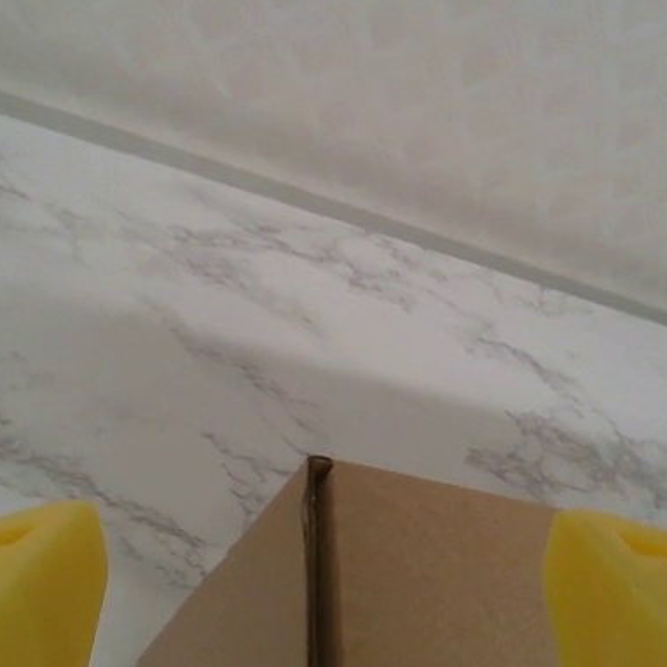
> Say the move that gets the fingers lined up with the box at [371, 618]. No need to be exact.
right 1 centimeter / down 4 centimeters
